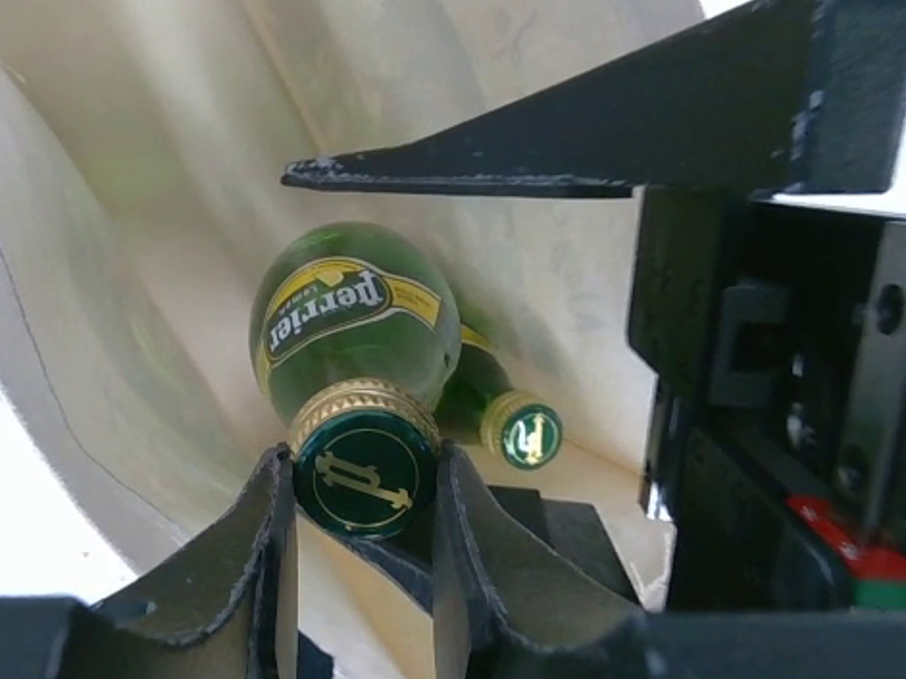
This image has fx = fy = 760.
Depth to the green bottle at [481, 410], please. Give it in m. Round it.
about 0.29 metres
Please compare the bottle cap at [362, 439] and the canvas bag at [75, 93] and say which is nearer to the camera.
the bottle cap
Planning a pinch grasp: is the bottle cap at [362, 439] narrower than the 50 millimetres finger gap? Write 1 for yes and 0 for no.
1
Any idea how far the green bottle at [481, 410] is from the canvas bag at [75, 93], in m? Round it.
about 0.25 metres
